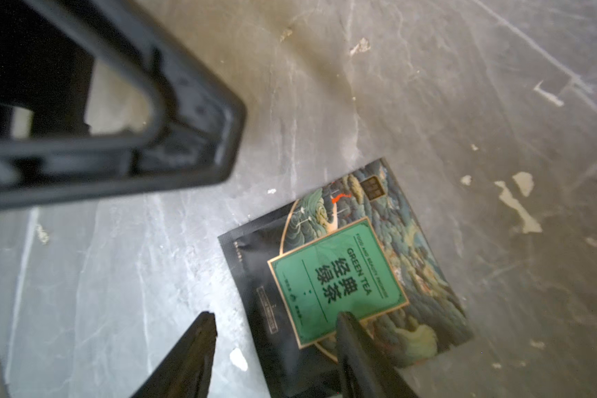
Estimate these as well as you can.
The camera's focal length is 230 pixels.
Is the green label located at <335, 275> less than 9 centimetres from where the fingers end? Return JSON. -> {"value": true}
